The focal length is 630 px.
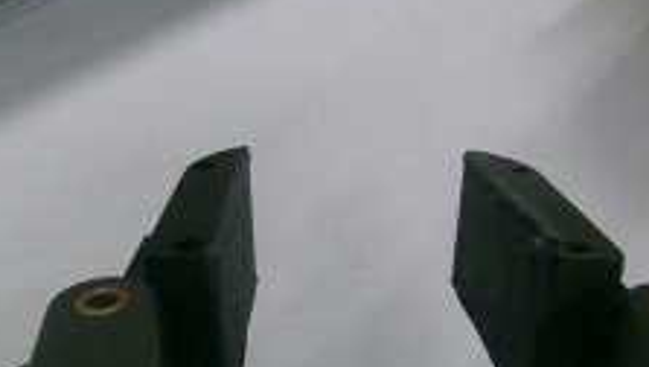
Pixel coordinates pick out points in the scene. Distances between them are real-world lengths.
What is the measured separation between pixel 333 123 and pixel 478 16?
71mm

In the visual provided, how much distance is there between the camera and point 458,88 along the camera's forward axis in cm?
20.2

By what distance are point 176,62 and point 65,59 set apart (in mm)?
35

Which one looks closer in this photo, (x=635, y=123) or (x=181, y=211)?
(x=181, y=211)

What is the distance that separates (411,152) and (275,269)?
2.16 inches

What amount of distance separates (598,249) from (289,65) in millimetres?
140

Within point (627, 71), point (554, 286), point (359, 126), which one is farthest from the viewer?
point (627, 71)

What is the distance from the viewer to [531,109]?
199 millimetres

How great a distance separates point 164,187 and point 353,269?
5.7 centimetres

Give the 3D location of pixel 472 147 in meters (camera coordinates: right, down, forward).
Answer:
(0.044, -0.011, 0.189)

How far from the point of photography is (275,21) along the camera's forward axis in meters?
0.215

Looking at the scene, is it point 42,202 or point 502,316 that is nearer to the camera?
point 502,316

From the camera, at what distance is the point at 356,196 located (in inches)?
6.96

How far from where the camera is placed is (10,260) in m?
0.159

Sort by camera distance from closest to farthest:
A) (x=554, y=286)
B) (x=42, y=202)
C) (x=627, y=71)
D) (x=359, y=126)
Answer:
(x=554, y=286) < (x=42, y=202) < (x=359, y=126) < (x=627, y=71)

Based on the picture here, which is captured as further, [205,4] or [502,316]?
[205,4]

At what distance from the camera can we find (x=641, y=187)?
18.5 centimetres

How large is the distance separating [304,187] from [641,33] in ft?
0.442

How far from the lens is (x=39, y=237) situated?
0.537ft

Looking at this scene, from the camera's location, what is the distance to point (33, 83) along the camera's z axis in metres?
0.194

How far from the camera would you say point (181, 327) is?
81 mm

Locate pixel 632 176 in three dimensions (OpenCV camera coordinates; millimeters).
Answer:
(90, -2, 187)

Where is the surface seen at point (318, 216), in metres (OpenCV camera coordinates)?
(-0.002, 0.009, 0.172)
